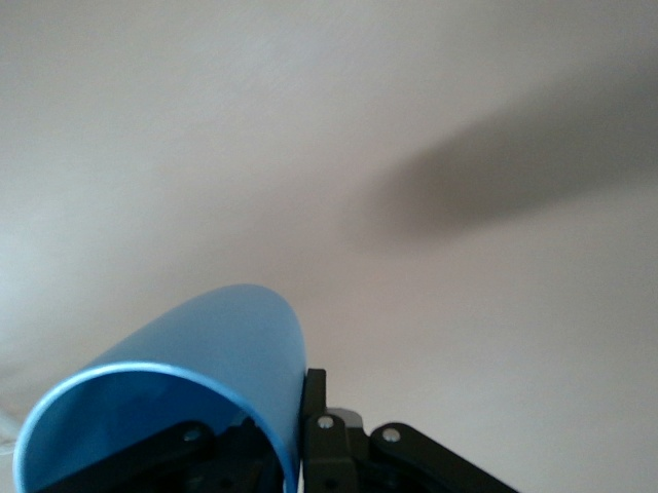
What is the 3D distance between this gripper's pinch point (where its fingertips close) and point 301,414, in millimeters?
35

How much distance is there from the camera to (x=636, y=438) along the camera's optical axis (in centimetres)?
38.2

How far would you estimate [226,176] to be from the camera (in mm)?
351

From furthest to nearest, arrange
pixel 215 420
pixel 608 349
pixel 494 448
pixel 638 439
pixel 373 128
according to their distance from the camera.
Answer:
1. pixel 494 448
2. pixel 638 439
3. pixel 608 349
4. pixel 373 128
5. pixel 215 420

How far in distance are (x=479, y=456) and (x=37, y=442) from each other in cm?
46.4

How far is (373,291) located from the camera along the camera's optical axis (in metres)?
0.375

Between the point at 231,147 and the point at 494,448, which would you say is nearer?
the point at 231,147

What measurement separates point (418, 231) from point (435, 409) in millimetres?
222

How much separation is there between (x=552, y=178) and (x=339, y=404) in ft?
1.112

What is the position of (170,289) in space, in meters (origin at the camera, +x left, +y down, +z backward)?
(0.182, 0.046, -0.448)

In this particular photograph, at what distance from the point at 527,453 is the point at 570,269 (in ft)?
0.795

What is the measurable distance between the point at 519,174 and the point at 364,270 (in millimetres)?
151

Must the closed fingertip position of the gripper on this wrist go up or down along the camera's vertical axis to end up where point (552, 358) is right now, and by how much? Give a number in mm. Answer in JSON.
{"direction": "down", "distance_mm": 42}

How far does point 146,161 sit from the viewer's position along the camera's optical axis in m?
0.366

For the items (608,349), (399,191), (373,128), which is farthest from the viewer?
(608,349)

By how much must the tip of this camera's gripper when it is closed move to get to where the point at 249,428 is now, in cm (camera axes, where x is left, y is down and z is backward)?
(1.3, -0.8, 5.0)

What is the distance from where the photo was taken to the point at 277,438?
10.6 cm

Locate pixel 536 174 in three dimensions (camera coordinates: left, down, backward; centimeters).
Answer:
(-14.6, -5.3, -28.3)

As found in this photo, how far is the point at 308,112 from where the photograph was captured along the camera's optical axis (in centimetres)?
30.3

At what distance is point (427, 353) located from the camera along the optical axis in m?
0.397

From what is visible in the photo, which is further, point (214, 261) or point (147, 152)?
point (214, 261)

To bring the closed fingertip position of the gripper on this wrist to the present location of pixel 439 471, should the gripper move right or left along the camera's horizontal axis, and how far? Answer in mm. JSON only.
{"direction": "right", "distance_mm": 37}

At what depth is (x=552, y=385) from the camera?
0.377 metres

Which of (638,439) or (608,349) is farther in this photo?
(638,439)

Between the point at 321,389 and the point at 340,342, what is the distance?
0.284 metres

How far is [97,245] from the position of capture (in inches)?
17.44

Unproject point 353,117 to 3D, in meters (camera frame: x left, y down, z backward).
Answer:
(-0.016, -0.097, -0.296)
